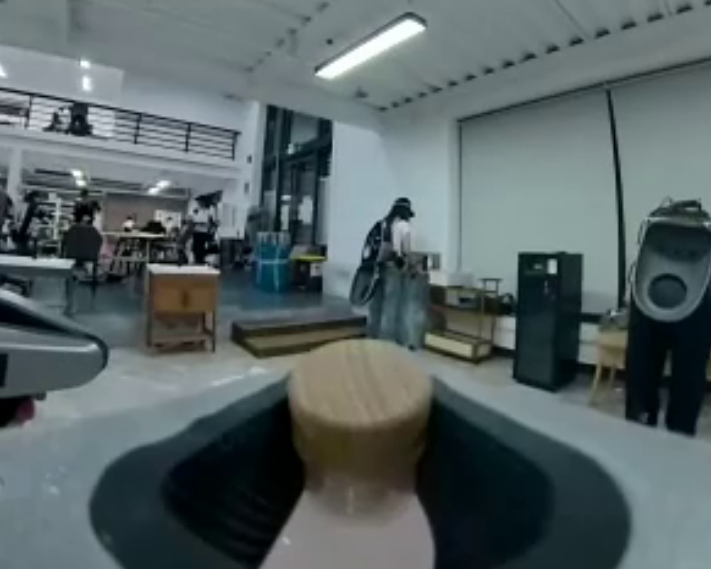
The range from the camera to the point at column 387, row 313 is 3.8 meters.
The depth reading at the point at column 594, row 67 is 2.5 meters.
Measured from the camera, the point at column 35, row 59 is 4.6 meters away.
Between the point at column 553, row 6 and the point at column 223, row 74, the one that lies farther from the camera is the point at column 223, row 74.
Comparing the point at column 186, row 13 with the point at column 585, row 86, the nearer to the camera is the point at column 186, row 13.
